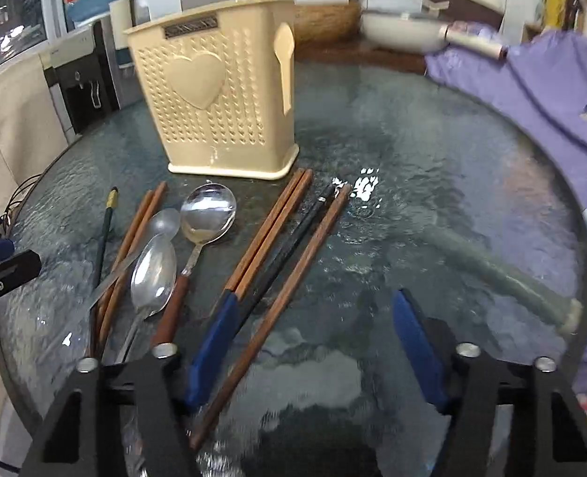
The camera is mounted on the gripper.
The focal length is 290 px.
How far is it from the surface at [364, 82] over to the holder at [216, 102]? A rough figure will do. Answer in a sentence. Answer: They're about 352 mm apart.
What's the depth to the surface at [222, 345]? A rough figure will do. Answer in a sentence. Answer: It's 95 mm away.
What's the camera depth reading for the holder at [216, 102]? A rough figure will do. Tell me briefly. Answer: Estimated at 223 mm.
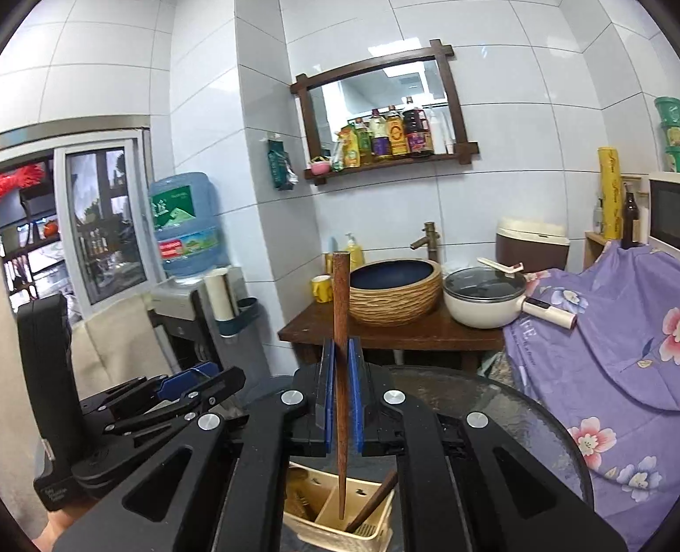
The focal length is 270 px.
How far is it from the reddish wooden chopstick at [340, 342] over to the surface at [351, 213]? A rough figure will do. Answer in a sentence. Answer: They're about 1157 mm apart.
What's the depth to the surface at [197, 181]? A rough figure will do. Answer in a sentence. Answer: It's 863 mm away.
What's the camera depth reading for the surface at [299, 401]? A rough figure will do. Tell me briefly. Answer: Estimated at 77 mm.
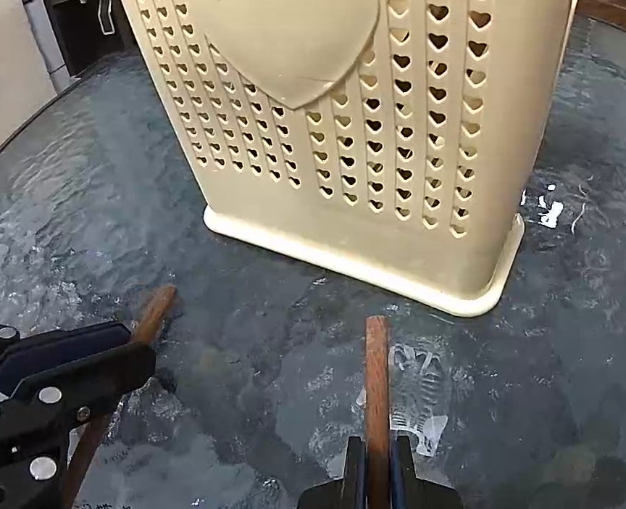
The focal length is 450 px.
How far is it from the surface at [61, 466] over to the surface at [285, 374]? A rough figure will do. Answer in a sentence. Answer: They're about 81 mm apart.
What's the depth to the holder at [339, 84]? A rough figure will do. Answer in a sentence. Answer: It's 112 mm away.
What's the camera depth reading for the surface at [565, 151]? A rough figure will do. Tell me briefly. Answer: Estimated at 216 mm.
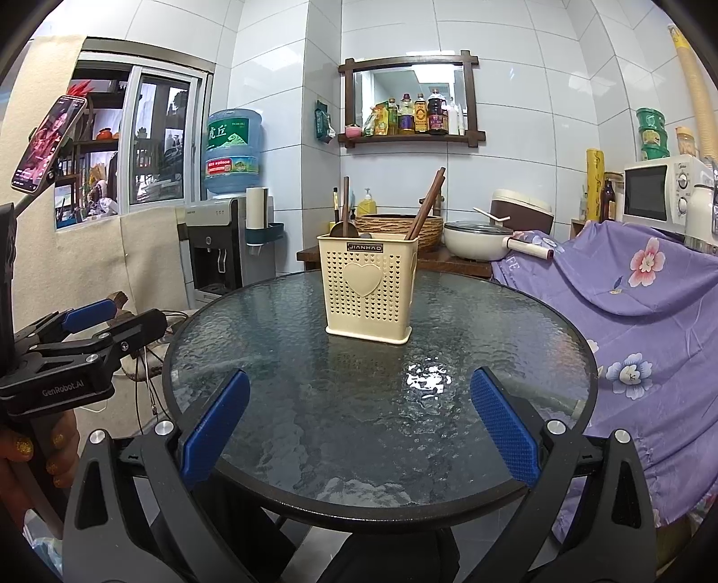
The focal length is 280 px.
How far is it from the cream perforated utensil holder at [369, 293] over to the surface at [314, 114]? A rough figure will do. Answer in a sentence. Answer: They're about 1137 mm apart.
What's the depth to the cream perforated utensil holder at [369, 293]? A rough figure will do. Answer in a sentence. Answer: It's 399 mm away.
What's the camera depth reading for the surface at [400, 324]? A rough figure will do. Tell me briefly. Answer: Estimated at 401 mm.
